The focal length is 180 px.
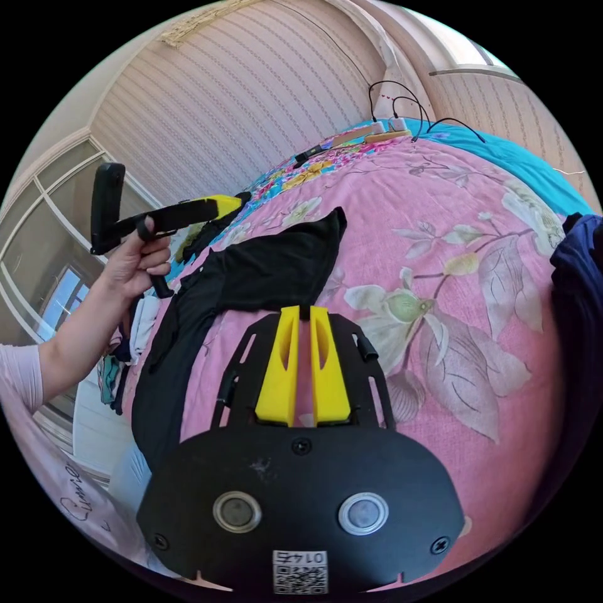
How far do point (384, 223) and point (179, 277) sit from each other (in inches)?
36.98

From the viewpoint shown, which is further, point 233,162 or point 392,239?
point 233,162

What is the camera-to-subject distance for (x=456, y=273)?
0.117 metres

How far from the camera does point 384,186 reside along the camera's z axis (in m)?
0.249

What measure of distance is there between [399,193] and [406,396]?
0.936ft

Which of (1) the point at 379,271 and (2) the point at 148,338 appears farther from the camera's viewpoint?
(2) the point at 148,338

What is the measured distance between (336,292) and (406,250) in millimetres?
92

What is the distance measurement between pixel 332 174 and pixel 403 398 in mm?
547

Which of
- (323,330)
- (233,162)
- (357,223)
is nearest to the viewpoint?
(323,330)

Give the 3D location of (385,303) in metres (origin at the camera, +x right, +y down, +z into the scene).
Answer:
(0.075, -0.004, 0.148)

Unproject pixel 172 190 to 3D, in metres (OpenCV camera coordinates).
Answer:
(-1.487, -1.335, 1.422)

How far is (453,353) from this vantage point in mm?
93

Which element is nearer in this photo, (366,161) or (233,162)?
(366,161)

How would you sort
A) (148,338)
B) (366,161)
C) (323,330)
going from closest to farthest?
1. (323,330)
2. (366,161)
3. (148,338)

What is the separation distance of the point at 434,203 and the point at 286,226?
0.277 metres

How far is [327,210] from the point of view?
295 mm

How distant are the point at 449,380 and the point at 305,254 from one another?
229mm

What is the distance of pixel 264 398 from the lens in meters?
0.063

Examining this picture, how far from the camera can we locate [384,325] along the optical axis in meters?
0.137

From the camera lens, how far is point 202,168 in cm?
127.7

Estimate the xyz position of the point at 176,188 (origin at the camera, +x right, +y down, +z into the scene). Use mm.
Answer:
(-1415, -1337, 1415)

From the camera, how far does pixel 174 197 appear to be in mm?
1495

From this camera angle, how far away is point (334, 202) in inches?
11.74
